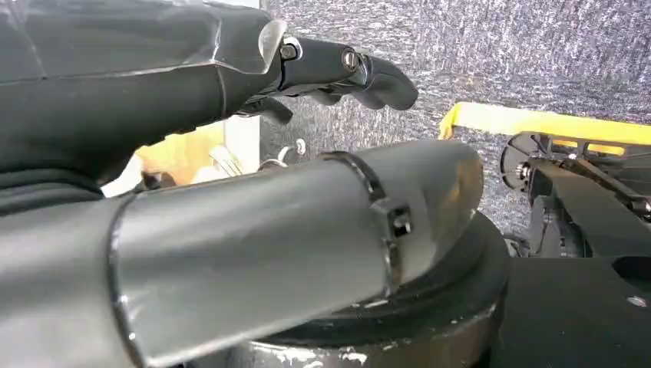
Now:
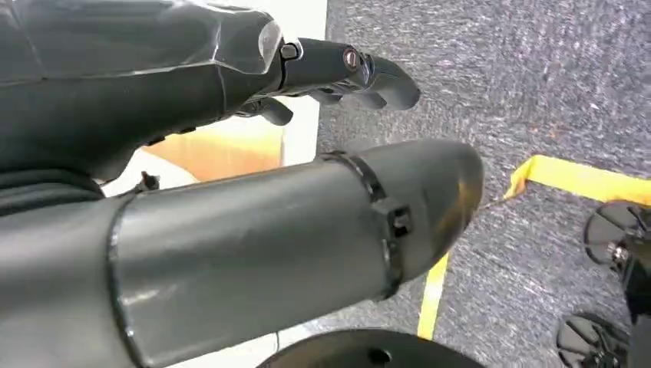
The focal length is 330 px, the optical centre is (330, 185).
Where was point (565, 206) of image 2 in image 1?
[485, 144]
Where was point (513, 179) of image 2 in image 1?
[442, 126]
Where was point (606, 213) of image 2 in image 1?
[515, 143]
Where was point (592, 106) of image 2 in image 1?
[500, 52]
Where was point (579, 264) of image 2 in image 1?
[498, 193]
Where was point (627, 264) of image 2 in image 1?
[530, 177]
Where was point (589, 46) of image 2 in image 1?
[494, 0]
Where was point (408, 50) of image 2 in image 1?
[341, 16]
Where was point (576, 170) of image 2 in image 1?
[492, 111]
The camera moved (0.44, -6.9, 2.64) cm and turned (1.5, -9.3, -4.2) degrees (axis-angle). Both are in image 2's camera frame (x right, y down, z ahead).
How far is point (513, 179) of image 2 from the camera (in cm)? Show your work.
Match in image 1: (442, 126)
Lens distortion: small
Corrected for the turn = (442, 126) rotated by (-1.5, 9.3, 4.2) degrees = (509, 142)
Parallax in y = 142 - 179 = -37 px
Pixels from centre = 142 - 185 = -43 px
Depth = (focal length * move down - pixels from centre * move ahead) / parallax = (330 * (-6.9) - (-43) * 2.64) / (-37) = (-2277 - (-113.52)) / (-37) = -2163.48 / (-37) = 58.5 cm
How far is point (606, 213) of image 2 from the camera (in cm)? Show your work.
Match in image 1: (515, 143)
Lens distortion: small
Corrected for the turn = (515, 143) rotated by (-1.5, 9.3, 4.2) degrees = (595, 165)
Parallax in y = 165 - 213 = -48 px
Pixels from centre = 165 - 185 = -20 px
Depth = (focal length * move down - pixels from centre * move ahead) / parallax = (330 * (-6.9) - (-20) * 2.64) / (-48) = (-2277 - (-52.8)) / (-48) = -2224.2 / (-48) = 46.3 cm
